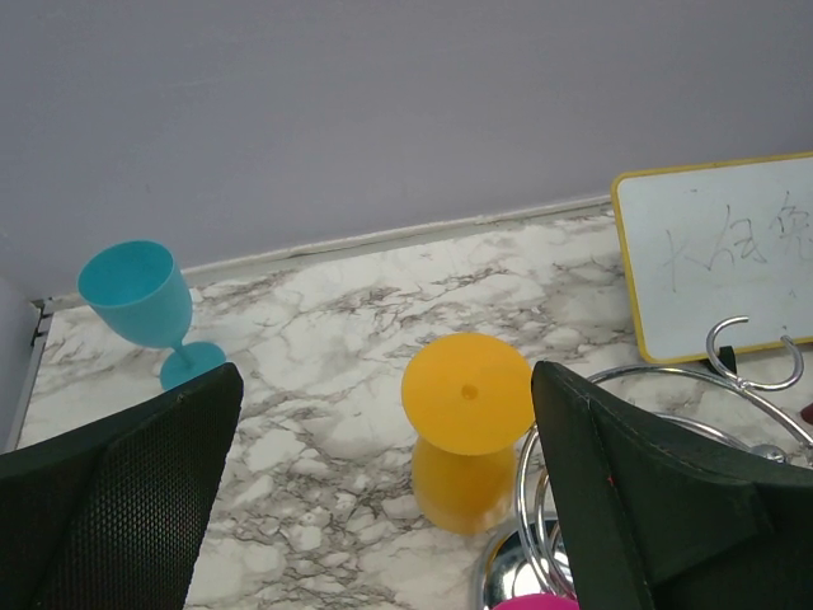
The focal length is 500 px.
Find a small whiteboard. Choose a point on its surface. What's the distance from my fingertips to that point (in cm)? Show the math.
Where the fingertips would meet: at (387, 373), depth ≈ 14.9 cm
Small whiteboard: at (715, 235), depth ≈ 54.3 cm
Ahead = object depth − fingertip depth = 54.3 − 14.9 = 39.4 cm
Right of the fingertips ≈ 34.2 cm
Down from the fingertips ≈ -10.2 cm
Total distance = √(ahead² + right² + down²) = √(39.4² + 34.2² + (-10.2)²) = 53.2 cm
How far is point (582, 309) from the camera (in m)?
0.607
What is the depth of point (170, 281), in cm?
43.6
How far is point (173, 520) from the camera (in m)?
0.105
